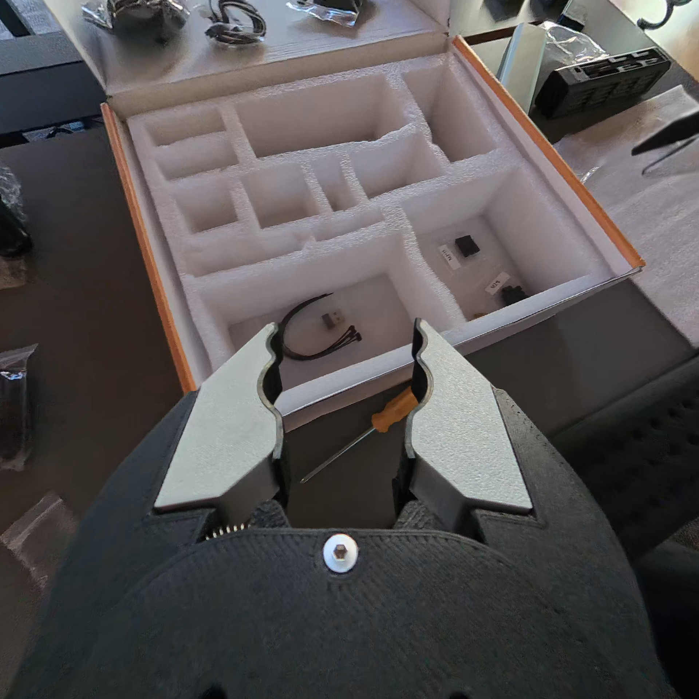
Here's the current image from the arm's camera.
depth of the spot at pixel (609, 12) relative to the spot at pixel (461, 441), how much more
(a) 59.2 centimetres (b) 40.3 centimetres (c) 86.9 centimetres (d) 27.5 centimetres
b

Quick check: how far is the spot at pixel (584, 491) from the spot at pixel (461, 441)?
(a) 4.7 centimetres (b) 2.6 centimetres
b

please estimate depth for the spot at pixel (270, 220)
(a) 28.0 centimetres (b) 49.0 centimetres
a

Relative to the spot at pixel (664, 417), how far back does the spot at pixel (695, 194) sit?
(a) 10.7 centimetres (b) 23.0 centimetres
a

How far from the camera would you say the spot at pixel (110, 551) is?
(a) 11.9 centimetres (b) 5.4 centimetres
b

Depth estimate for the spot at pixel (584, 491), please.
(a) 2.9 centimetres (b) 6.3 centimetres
b

